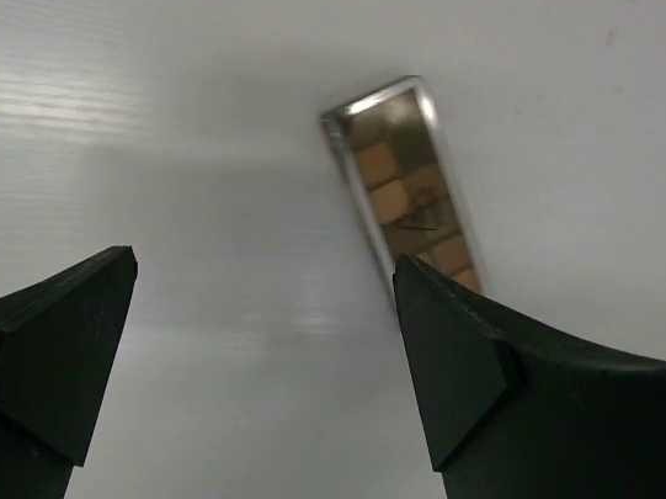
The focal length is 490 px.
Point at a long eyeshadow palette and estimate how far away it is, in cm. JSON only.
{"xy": [381, 132], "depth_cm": 23.4}
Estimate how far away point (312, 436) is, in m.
0.27
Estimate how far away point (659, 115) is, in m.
0.28
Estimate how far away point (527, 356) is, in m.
0.07
